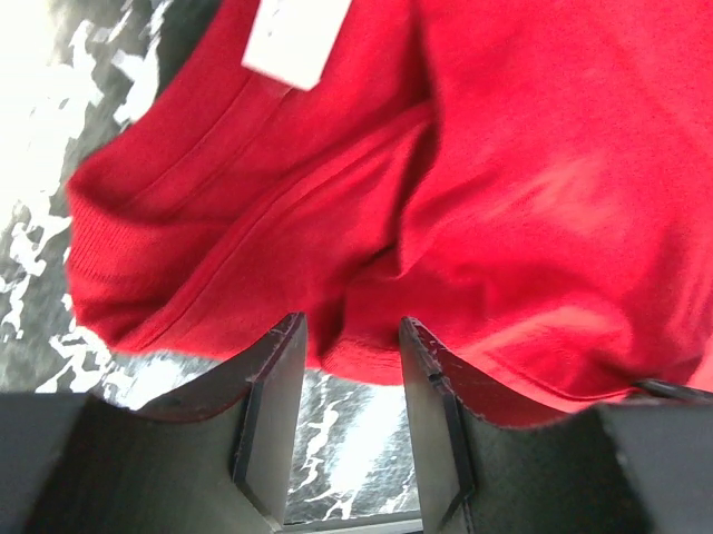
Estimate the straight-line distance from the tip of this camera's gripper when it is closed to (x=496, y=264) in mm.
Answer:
67

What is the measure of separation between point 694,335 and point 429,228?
159 millimetres

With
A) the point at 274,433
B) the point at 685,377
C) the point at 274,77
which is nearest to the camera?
the point at 274,433

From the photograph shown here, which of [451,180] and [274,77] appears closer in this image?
[274,77]

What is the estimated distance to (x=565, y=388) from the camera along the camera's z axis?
0.200 metres

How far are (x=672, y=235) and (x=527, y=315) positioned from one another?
88 millimetres

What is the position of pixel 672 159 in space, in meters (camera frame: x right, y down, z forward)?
(0.130, -0.046, 0.178)

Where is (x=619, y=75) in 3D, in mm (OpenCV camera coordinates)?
(94, -71, 155)

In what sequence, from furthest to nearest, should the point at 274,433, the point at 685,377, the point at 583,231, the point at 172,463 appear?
the point at 685,377, the point at 583,231, the point at 274,433, the point at 172,463

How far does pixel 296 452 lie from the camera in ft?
0.681

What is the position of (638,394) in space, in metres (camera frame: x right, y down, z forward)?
(0.130, 0.057, 0.199)

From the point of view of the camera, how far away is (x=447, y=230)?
6.08 inches

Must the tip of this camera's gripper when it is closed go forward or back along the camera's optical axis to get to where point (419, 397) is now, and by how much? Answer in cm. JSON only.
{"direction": "back", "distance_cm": 4.4}

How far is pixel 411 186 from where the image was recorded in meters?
0.141

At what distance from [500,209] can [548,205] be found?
24mm

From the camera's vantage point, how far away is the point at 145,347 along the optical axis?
12.5 centimetres

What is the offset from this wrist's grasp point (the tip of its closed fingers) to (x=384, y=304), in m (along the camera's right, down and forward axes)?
(0.012, -0.007, 0.007)

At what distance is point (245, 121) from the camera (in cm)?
12.0

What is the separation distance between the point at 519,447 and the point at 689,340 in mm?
216

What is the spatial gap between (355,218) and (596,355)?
0.138 meters

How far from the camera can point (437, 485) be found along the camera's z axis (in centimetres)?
8.2

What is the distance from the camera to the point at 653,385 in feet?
0.649

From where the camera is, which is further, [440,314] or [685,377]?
[685,377]

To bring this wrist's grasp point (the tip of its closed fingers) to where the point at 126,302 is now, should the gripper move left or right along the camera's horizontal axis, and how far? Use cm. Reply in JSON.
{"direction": "left", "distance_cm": 6.6}

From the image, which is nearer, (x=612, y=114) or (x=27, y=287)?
(x=27, y=287)

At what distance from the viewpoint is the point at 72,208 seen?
10.9 centimetres
